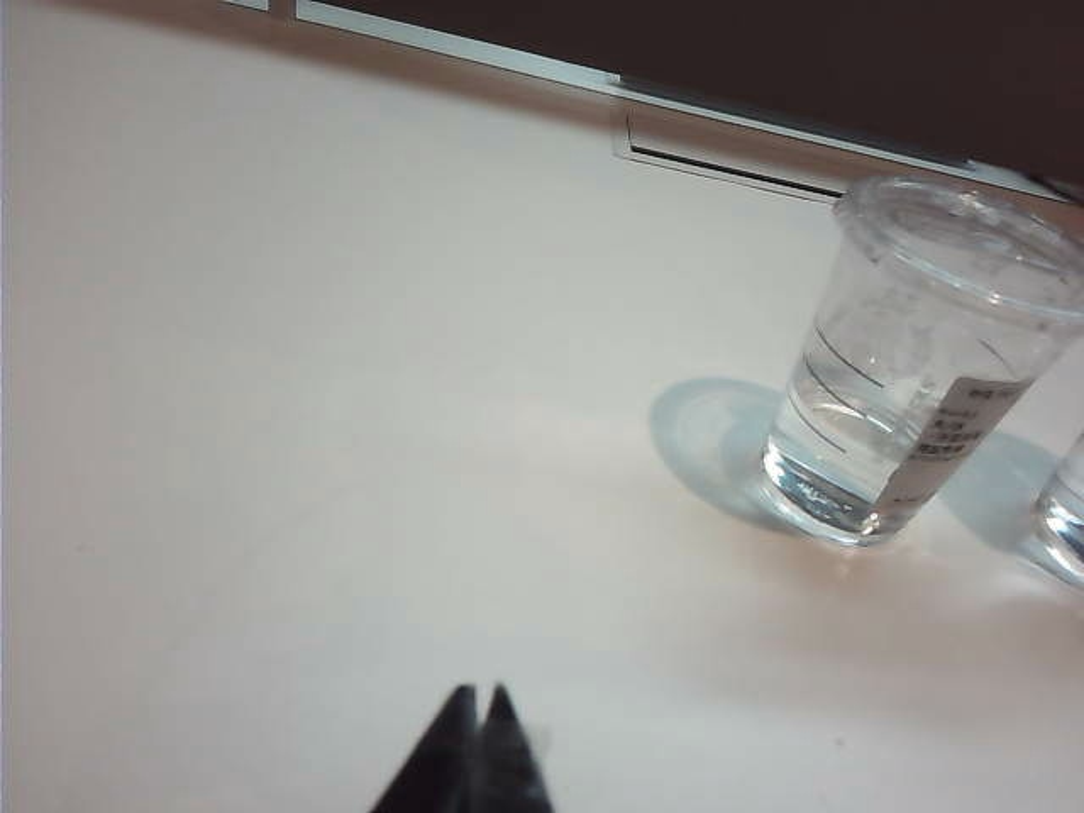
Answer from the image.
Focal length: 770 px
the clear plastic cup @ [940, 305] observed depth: 9.3 in
